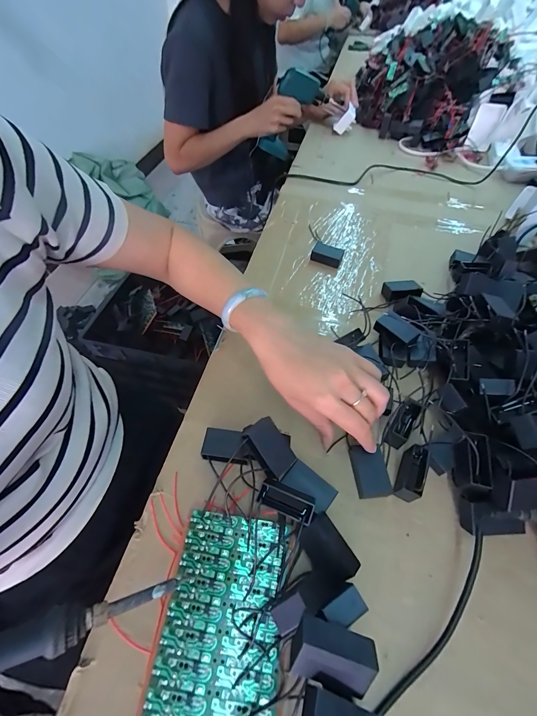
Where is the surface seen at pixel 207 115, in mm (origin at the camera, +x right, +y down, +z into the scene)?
(-155, -615, 760)

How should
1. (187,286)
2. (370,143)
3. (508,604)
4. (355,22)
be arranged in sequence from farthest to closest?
(355,22), (370,143), (187,286), (508,604)

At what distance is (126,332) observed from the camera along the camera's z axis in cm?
94.4

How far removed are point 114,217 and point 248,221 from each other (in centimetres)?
77.2

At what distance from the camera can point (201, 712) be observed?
0.202m

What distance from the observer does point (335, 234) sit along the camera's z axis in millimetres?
532

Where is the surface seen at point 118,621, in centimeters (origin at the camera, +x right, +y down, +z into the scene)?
(-11.8, 20.7, 23.6)

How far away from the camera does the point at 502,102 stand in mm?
691

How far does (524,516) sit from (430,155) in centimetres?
79.4

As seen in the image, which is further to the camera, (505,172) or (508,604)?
(505,172)

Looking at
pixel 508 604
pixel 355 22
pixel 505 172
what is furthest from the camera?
pixel 355 22

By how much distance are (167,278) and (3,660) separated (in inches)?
13.16

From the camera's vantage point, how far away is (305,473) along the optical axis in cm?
28.9

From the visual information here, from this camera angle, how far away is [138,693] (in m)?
0.214

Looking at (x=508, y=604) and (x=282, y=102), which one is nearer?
(x=508, y=604)

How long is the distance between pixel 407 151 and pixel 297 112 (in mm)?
282

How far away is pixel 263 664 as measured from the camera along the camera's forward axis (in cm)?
21.8

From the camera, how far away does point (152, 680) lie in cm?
20.9

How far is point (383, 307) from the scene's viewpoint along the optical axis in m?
0.430

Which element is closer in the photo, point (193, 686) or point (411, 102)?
point (193, 686)

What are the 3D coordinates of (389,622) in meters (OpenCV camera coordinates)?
(0.096, 0.209, 0.237)

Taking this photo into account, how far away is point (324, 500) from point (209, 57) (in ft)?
3.131

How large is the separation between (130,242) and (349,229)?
38.3 centimetres
